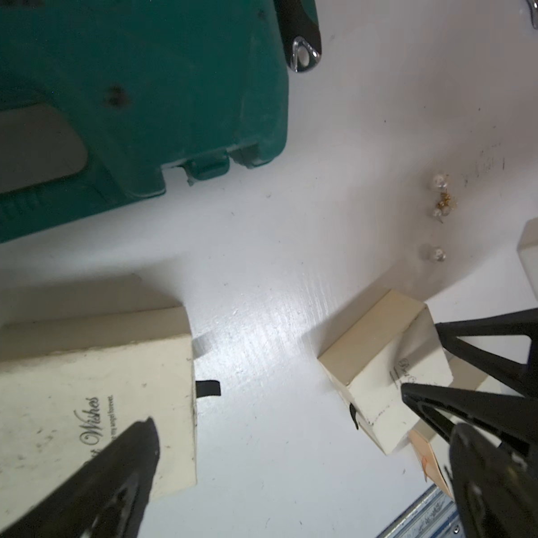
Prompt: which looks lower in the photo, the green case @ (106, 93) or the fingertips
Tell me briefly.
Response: The fingertips are lower in the photo.

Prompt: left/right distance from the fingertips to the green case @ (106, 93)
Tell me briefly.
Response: Just about 5.9cm to the left.

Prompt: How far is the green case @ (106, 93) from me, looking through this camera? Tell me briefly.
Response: About 9.2cm.

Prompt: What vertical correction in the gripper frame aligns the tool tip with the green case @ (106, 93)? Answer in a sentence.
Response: Shift 9.1cm up.

